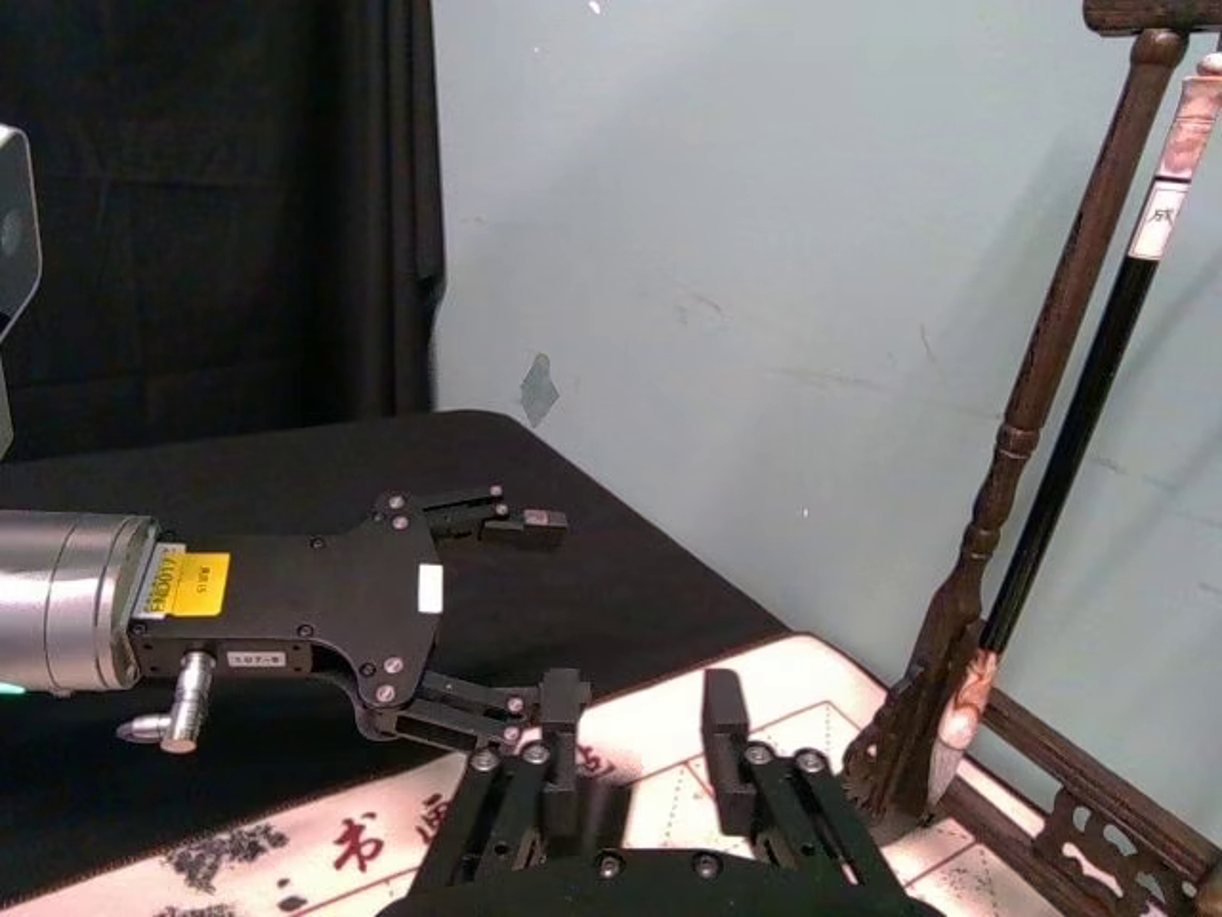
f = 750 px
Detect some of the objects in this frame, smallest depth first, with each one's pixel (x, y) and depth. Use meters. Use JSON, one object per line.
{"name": "calligraphy brush", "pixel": [1184, 146], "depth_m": 0.186}
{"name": "dark wooden brush stand", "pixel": [1104, 847], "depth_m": 0.248}
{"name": "white calligraphy practice mat", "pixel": [354, 853], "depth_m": 0.307}
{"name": "black curtain", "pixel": [239, 199], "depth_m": 0.854}

